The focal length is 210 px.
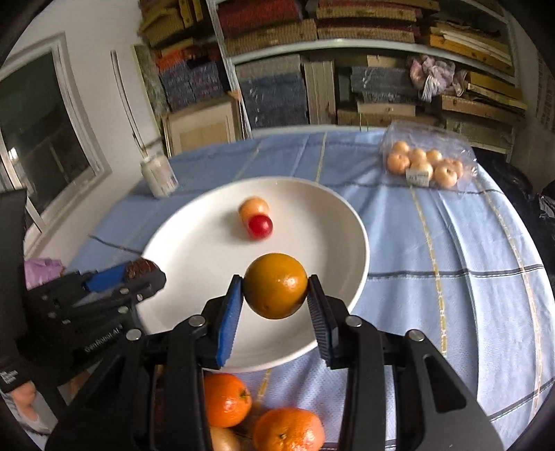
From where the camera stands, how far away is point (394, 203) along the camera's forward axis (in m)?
0.261

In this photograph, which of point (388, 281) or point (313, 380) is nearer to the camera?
point (313, 380)

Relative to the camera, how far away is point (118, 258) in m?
0.294

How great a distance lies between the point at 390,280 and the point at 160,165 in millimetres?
435

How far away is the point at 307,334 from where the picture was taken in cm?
14.3

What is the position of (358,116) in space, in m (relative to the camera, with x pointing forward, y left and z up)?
(1.002, -0.465, 0.620)

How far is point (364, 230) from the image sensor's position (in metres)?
0.192

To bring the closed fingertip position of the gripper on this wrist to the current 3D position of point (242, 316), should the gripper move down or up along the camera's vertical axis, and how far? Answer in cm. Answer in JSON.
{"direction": "down", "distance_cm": 4.5}

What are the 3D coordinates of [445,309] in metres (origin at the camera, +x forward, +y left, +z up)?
(0.142, -0.162, -0.077)

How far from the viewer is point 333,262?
20.5cm

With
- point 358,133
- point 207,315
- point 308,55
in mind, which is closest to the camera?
point 207,315

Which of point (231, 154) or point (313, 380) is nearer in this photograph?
point (313, 380)

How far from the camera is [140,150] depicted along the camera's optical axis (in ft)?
3.971

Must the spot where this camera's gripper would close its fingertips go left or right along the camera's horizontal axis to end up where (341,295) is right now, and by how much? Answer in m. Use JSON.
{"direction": "right", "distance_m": 0.054}

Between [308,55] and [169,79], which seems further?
[169,79]

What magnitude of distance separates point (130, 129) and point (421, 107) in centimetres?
182.5

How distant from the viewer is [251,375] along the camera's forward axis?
0.481 ft

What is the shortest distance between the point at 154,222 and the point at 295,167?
0.284m

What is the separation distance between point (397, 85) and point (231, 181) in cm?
108.5

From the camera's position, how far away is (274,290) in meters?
0.102

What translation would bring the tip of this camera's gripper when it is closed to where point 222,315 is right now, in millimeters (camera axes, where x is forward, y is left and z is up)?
(-51, 22, 2)

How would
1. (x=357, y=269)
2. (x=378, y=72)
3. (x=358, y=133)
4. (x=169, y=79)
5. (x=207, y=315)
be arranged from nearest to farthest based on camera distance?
(x=207, y=315)
(x=357, y=269)
(x=358, y=133)
(x=378, y=72)
(x=169, y=79)

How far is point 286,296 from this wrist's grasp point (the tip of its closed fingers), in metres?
0.028

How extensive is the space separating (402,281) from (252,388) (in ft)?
0.558

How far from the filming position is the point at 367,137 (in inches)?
16.52

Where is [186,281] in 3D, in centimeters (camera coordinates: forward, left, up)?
(22.8, 10.2, -6.1)

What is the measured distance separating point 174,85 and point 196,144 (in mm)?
544
